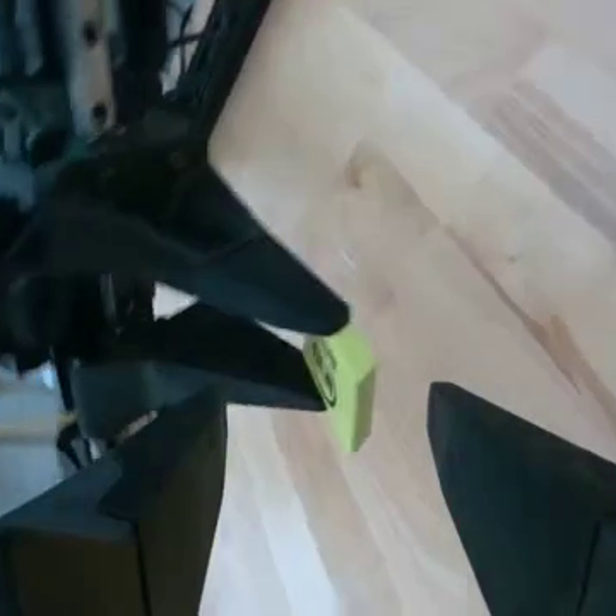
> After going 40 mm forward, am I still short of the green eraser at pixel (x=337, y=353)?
No
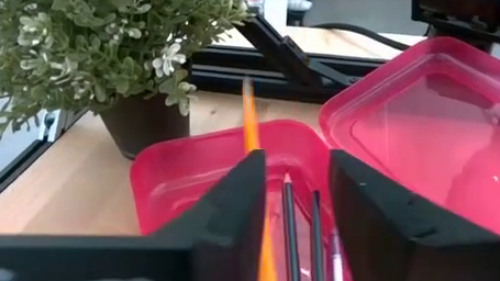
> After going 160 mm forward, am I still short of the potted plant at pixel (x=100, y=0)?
No
